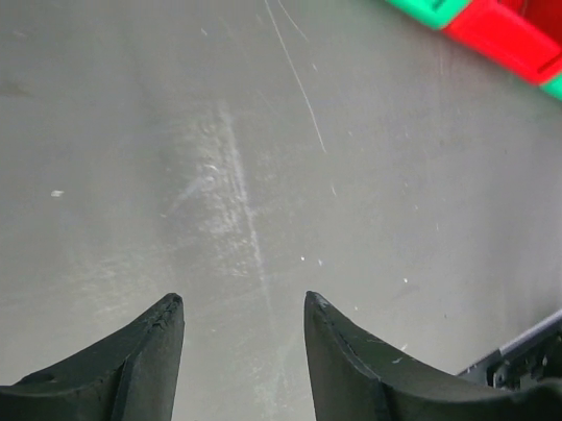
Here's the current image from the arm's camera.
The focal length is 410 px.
Horizontally, the adjoining green bin near x=437, y=16 is offset from the gripper to the right.
Measured along the approach axis, the fingertips are short of the adjoining green bin near x=437, y=16 by 19.8 cm.
